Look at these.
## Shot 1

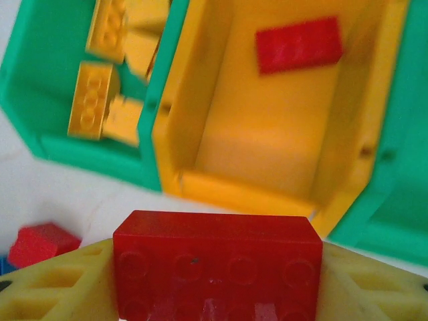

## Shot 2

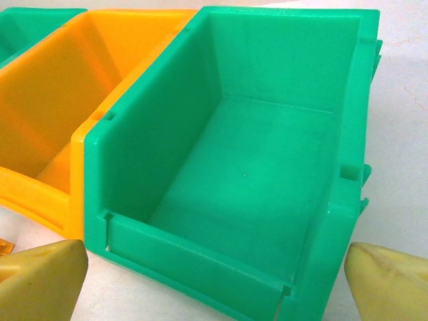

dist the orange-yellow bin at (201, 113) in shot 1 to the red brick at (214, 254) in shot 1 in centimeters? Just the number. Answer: 14.8
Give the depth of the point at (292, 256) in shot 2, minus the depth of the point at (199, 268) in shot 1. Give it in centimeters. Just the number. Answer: 7.4
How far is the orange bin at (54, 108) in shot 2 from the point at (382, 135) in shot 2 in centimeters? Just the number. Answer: 26.6
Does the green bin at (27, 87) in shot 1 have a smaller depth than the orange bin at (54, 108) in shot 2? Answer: Yes
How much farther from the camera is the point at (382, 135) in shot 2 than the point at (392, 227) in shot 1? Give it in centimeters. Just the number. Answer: 3.4
